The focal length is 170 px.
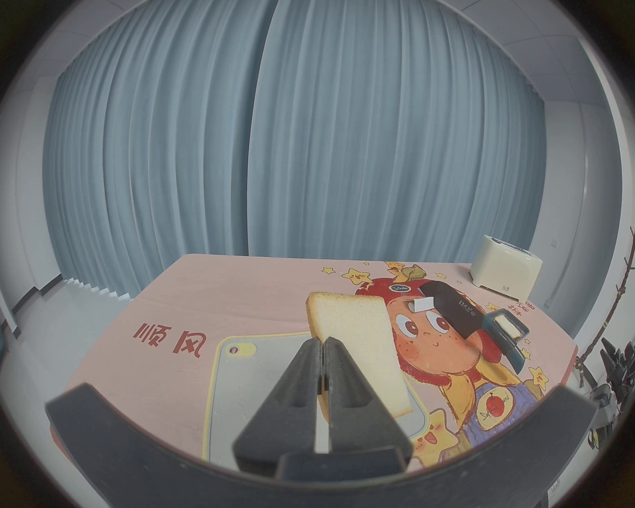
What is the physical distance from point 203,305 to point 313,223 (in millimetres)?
804

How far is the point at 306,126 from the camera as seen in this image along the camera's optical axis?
0.791m

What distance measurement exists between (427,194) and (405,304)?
3.289 feet

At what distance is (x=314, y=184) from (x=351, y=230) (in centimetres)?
34.6

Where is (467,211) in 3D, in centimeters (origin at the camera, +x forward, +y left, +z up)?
(107.9, -119.0, 34.0)

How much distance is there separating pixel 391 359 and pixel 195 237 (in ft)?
3.936

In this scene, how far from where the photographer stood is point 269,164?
0.854 metres

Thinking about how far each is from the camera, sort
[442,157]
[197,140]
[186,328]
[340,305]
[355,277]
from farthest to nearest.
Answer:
[442,157]
[197,140]
[355,277]
[186,328]
[340,305]

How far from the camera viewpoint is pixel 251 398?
0.529ft

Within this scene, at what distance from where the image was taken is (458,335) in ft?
0.884

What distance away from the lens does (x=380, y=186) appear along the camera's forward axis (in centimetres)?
95.0

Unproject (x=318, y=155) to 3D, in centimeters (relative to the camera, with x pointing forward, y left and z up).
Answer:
(85.8, -0.8, 53.4)

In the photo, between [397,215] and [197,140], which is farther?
[397,215]

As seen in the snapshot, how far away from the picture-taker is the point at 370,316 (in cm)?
10.1

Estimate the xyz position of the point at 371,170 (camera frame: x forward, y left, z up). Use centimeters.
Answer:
(90.5, -30.8, 47.5)

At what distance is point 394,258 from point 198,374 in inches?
48.17

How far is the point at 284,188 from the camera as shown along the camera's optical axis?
2.955ft

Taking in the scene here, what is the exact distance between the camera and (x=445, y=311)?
0.310 metres

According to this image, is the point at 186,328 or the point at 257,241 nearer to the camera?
the point at 186,328

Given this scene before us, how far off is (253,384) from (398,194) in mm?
1131

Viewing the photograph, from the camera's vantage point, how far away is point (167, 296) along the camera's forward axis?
11.70 inches

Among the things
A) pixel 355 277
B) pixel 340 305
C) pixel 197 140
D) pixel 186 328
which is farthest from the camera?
pixel 197 140

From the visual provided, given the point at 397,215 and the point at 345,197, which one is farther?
the point at 397,215
